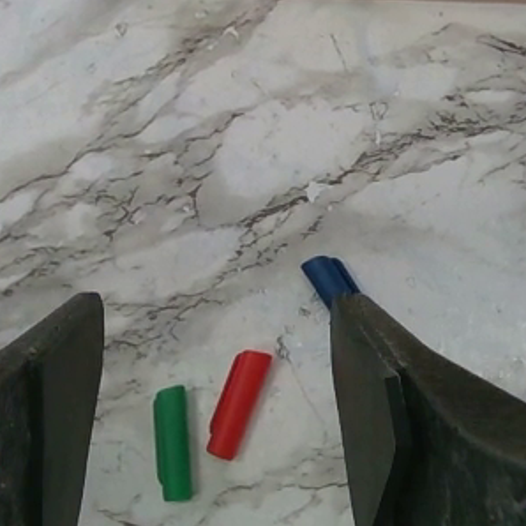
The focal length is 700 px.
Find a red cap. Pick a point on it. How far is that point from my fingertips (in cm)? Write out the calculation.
Where the fingertips would meet: at (216, 307), depth: about 14.9 cm
Red cap: at (251, 364), depth: about 26.3 cm
Ahead = object depth - fingertip depth = 26.3 - 14.9 = 11.4 cm
Right of the fingertips: about 0.8 cm
Down from the fingertips: about 3.6 cm
Straight-line distance = sqrt(ahead^2 + right^2 + down^2) = sqrt(11.4^2 + 0.8^2 + 3.6^2) = 12.0 cm
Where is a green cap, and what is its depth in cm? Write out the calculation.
Pixel: (172, 435)
Edge pixels: (169, 389), (175, 500)
Apparent size = sqrt((175 - 169)^2 + (500 - 389)^2) = 111 px
True size: about 4.0 cm
Distance = focal length * true size / apparent size = 700 * 4.0 / 111 = 25.2 cm
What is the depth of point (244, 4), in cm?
32.6
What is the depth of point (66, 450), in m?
0.115
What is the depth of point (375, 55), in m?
0.299
